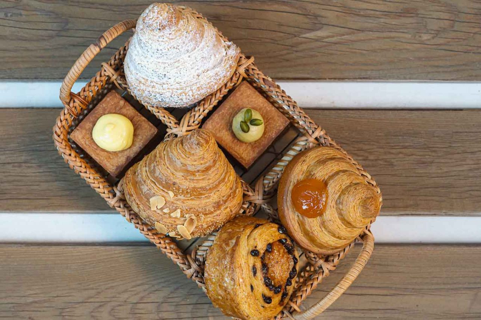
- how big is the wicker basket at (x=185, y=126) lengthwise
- 14.4 inches
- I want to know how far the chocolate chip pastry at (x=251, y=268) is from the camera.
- 20.9 inches
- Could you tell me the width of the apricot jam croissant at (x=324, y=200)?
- 4.0 inches
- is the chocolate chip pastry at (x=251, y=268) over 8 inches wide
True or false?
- False
